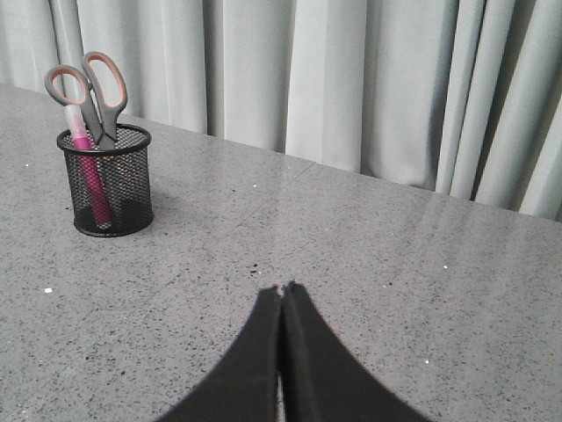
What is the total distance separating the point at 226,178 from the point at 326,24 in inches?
10.09

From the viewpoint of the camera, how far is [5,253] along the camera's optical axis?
0.412m

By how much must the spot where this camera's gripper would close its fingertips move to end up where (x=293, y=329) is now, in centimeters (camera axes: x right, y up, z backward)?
(0.1, 0.6, 2.9)

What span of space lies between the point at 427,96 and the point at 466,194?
0.155 m

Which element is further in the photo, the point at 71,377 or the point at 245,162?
the point at 245,162

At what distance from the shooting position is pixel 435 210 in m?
0.581

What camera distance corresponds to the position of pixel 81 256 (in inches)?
16.47

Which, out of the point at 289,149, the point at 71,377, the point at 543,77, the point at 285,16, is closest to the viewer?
the point at 71,377

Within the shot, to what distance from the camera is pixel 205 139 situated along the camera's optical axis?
2.448 ft

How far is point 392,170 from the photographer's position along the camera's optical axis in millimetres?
685

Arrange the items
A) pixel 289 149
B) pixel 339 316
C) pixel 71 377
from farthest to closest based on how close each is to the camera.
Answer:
pixel 289 149 > pixel 339 316 > pixel 71 377

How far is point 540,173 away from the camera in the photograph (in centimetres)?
58.0

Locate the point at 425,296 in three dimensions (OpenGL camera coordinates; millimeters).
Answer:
(134, -90, -411)

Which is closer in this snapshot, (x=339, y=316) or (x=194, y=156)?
(x=339, y=316)

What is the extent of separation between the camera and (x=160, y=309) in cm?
36.3

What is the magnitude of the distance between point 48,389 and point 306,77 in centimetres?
51.7

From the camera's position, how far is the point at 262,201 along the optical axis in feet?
1.835

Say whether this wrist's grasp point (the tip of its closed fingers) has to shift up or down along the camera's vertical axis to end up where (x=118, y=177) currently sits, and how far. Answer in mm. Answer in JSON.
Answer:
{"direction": "up", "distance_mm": 57}

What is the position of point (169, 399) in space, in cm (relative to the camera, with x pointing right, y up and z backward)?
(-7.6, -13.1, -28.8)

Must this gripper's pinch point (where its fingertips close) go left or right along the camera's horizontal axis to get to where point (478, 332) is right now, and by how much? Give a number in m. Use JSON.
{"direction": "right", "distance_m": 0.166}

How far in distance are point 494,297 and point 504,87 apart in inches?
11.85

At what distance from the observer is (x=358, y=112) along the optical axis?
659 mm

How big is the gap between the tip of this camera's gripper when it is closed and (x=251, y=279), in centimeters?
29.9

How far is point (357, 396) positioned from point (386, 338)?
31.1 centimetres

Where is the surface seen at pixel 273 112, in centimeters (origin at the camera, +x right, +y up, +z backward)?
(-1.8, 14.9, -72.1)

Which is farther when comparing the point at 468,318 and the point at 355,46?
the point at 355,46

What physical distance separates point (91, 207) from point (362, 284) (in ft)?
0.943
